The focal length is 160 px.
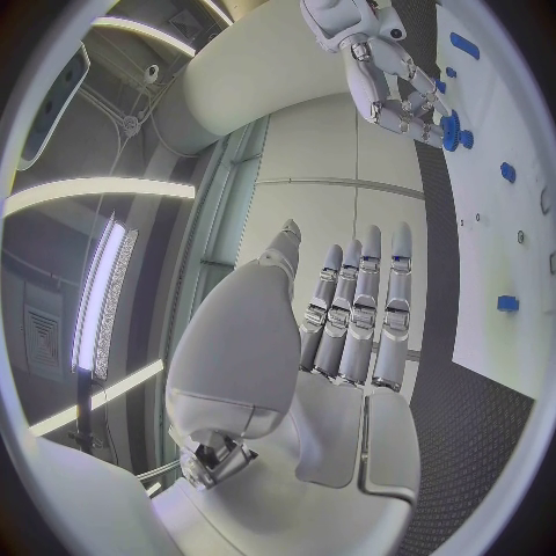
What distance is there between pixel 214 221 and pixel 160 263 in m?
0.838

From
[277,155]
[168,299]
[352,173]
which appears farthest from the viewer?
[168,299]

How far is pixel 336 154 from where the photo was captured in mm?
1027

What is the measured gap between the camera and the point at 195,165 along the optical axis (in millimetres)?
1808

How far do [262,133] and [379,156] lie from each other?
1562 mm

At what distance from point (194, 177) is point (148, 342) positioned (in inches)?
73.48

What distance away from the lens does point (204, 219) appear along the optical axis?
175.6 cm

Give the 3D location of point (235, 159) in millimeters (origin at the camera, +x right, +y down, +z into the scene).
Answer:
(-627, -1364, 1904)

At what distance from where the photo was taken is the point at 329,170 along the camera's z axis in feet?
3.394

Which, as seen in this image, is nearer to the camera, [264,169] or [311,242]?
[311,242]

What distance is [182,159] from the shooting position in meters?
1.875

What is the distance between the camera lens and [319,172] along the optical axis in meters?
1.068

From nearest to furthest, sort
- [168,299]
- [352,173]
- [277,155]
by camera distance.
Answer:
1. [352,173]
2. [277,155]
3. [168,299]

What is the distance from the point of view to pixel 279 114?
1.342 m

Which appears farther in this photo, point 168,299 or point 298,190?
point 168,299

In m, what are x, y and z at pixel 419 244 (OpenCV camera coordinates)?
(0.865, -0.177, 0.736)

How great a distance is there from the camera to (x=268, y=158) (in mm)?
1292

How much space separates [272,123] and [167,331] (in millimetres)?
2221

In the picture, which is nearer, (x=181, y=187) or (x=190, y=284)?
(x=181, y=187)

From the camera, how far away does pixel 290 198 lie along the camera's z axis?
1.134 m

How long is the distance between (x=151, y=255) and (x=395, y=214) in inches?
101.04

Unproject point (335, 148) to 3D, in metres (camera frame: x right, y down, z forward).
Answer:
(0.436, -0.840, 1.038)

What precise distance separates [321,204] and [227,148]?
1624 mm
